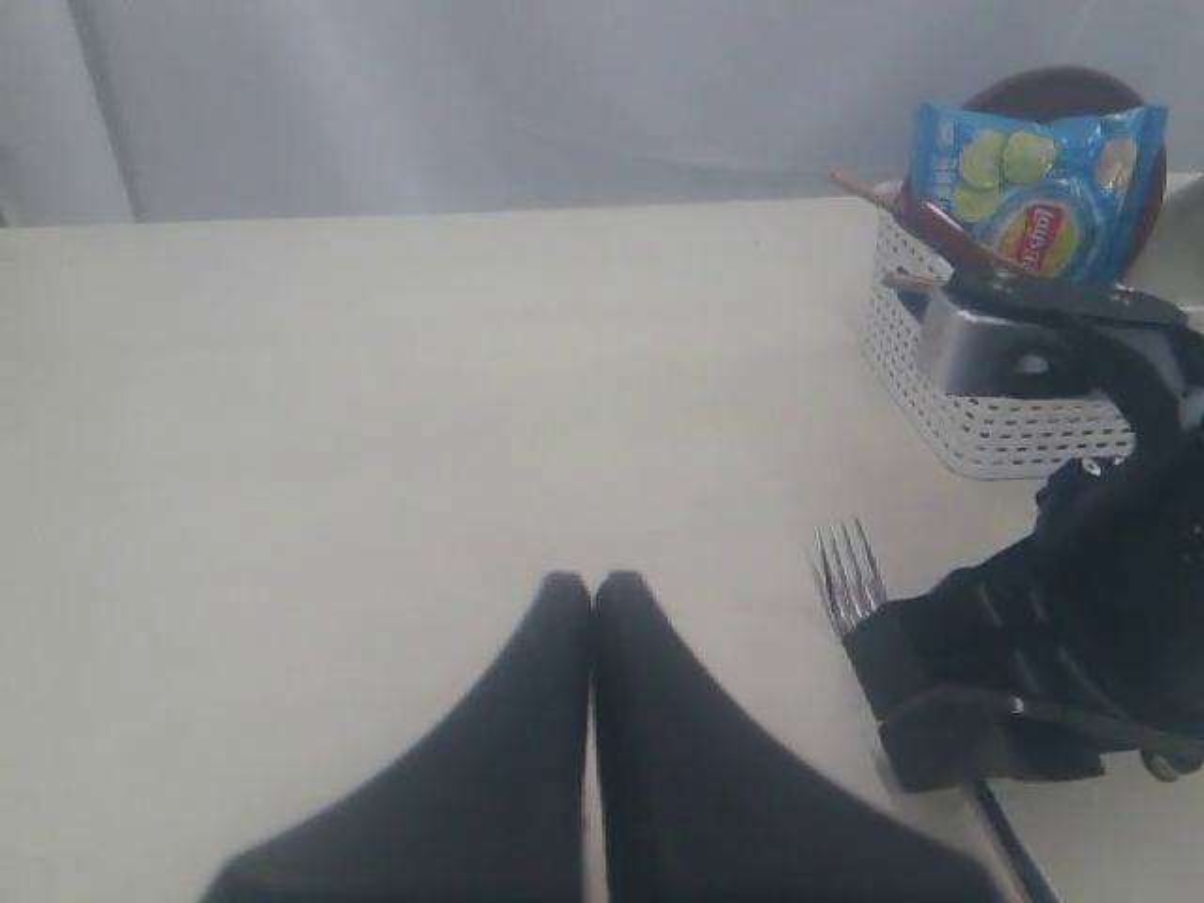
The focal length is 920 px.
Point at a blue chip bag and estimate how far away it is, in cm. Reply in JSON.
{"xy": [1050, 192], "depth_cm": 42.3}
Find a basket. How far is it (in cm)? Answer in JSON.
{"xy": [988, 437], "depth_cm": 41.7}
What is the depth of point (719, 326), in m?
0.541
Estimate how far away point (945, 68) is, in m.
0.697
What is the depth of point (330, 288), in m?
0.568
